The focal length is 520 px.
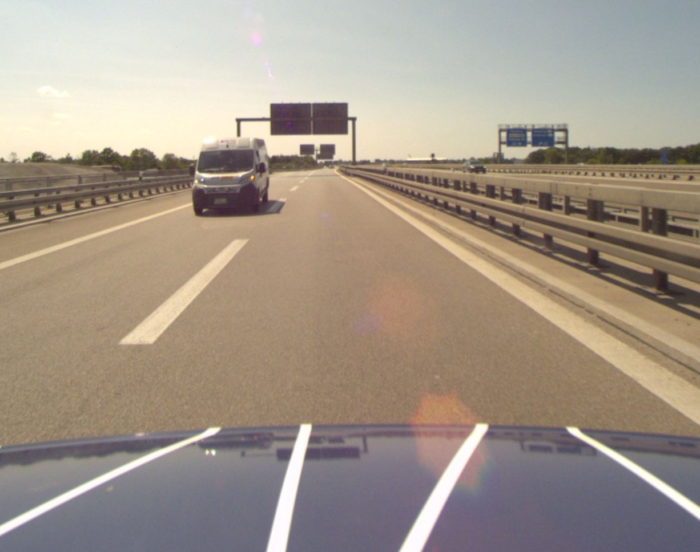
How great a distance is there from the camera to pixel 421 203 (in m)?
17.8

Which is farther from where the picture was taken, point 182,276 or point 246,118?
point 246,118

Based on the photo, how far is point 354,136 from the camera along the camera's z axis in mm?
63985

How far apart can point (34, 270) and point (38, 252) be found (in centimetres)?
205

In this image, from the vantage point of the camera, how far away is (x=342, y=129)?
64468 millimetres

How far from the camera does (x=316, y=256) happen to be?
9.15m

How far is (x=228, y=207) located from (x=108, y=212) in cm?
577

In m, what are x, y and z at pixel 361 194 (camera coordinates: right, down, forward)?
(0.44, -3.79, 24.03)

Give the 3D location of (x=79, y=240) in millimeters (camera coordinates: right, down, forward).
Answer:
(-6212, -763, 11468)

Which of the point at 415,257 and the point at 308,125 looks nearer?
the point at 415,257

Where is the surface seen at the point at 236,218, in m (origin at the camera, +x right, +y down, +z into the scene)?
(-3.44, -1.68, 15.20)

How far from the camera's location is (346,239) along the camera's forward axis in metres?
11.0

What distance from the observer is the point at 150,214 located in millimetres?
16892

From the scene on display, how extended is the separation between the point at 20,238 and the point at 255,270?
7.68m

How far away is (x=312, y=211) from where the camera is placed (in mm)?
16725

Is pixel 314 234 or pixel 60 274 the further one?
pixel 314 234

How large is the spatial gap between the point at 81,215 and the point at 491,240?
13.3 m

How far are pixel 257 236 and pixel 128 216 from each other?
7.21 metres

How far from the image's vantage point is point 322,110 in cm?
6379

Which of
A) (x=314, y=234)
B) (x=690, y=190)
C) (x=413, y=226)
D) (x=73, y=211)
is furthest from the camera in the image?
(x=690, y=190)

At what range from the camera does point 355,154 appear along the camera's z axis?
6446cm

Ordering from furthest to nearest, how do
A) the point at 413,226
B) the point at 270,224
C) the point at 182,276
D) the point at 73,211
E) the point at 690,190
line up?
the point at 690,190
the point at 73,211
the point at 270,224
the point at 413,226
the point at 182,276

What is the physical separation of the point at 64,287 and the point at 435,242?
654 cm
